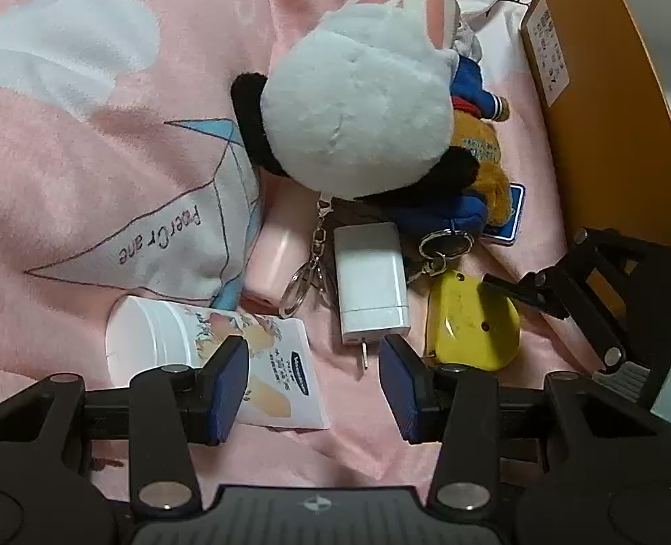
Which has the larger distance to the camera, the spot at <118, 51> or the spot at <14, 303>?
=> The spot at <118, 51>.
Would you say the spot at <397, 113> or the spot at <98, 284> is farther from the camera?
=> The spot at <397, 113>.
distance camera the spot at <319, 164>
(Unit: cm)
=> 21.0 cm.
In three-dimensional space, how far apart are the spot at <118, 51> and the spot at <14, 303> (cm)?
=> 10.5 cm.
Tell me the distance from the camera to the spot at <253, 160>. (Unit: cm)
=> 22.8 cm.
